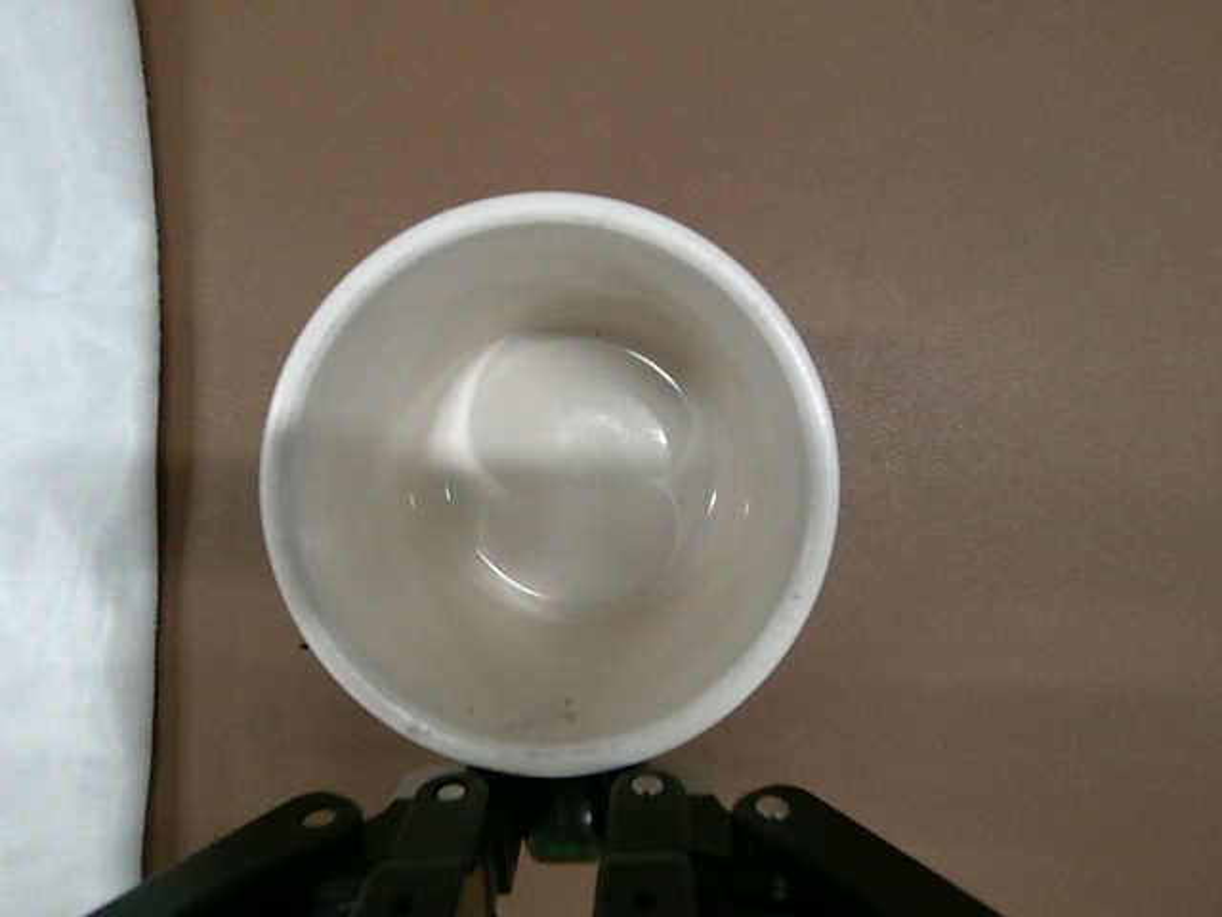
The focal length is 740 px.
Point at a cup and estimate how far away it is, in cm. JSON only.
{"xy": [548, 476], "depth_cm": 19.0}
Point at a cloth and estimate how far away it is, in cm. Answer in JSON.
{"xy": [79, 230], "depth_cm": 20.9}
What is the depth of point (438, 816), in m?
0.11
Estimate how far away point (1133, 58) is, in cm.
19.9
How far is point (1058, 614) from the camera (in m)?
0.20
